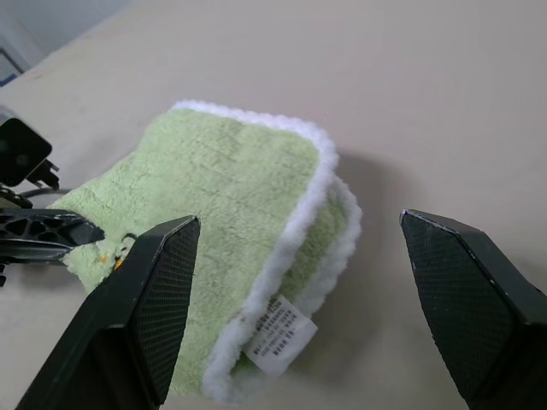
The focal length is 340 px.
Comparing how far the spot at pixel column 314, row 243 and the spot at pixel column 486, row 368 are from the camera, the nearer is the spot at pixel column 486, row 368.
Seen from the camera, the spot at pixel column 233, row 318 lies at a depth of 5 inches.
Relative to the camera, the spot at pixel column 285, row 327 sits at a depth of 5 inches.
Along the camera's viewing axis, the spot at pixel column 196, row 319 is 5 inches out.
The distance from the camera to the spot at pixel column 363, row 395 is 5 inches.
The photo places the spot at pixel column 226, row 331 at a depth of 4 inches.
